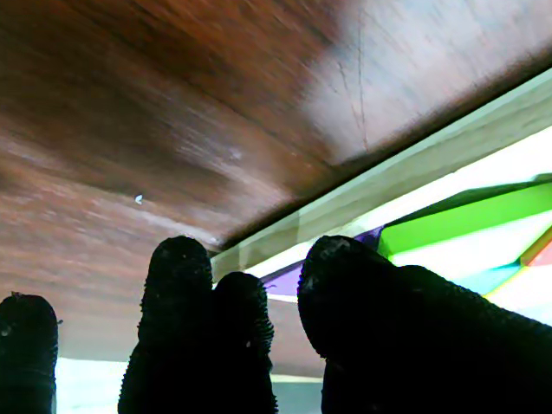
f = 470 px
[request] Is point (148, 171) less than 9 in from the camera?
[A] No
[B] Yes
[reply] B
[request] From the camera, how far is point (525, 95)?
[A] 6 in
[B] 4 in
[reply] B
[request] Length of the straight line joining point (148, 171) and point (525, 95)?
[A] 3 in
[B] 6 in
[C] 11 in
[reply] A
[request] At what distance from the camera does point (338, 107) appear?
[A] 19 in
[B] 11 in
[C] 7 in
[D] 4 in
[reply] D
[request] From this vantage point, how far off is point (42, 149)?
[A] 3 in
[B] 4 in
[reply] B
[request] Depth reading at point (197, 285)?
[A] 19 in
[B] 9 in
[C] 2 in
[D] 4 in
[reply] D
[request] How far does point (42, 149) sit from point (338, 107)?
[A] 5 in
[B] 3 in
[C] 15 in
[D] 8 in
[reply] B
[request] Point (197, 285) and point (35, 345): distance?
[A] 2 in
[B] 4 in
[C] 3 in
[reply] A
